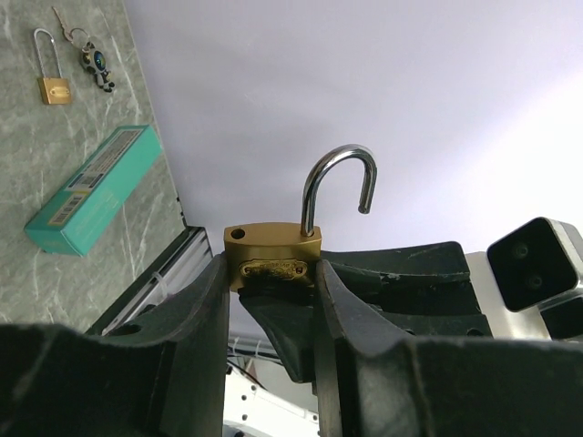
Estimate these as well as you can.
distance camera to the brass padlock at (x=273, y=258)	14 cm
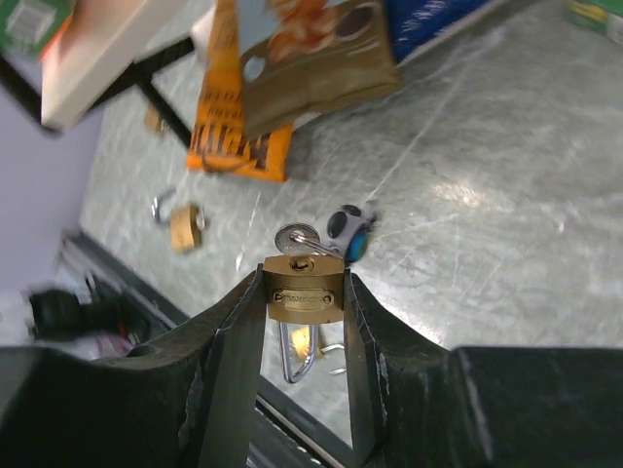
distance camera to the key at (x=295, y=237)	17 cm
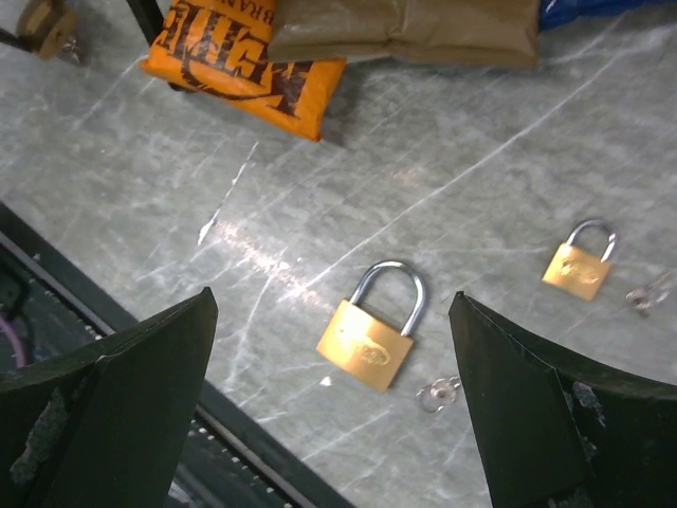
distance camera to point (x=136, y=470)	9 cm
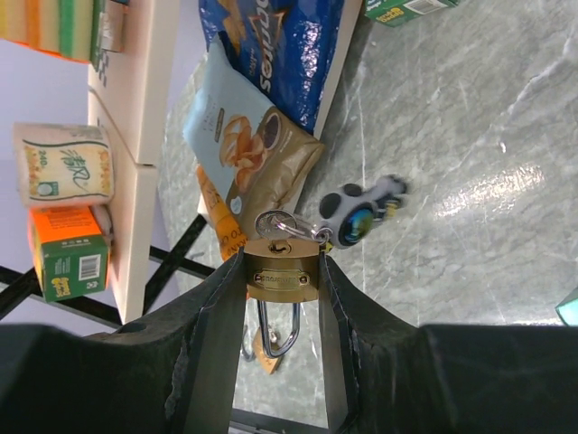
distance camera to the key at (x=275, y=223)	16 cm
